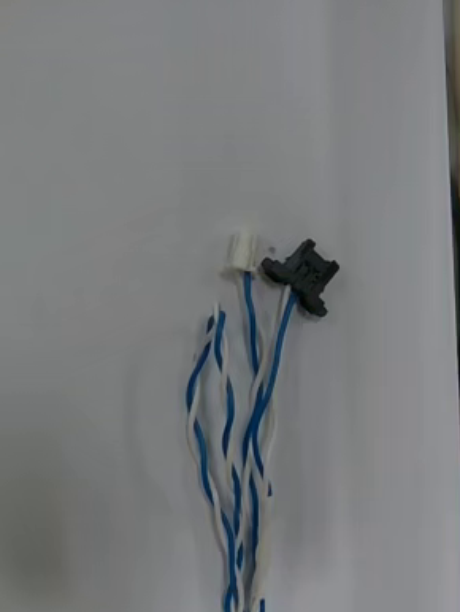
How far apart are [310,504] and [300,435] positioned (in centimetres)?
1.5

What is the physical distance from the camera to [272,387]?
123mm

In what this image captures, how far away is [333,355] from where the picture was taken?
12.5cm

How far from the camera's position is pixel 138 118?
12.2 centimetres

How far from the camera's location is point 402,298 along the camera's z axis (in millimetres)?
126

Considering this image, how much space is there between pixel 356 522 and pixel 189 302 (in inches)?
2.21

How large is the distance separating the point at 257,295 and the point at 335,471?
39 millimetres

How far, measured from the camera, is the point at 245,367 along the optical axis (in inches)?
4.83

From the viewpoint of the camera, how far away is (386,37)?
0.417ft

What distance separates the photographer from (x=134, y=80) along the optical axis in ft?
0.400

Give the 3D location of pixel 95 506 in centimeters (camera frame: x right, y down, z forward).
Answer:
(-2.6, 3.9, 11.9)

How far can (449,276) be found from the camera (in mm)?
127

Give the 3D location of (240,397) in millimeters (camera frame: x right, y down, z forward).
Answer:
(2, 18, 122)

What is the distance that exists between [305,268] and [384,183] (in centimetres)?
2.3

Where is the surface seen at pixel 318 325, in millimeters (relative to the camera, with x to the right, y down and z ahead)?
(17, 4, 124)

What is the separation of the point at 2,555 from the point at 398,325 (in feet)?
0.298

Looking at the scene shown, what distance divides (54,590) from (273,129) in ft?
0.327

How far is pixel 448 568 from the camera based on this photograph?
0.414ft
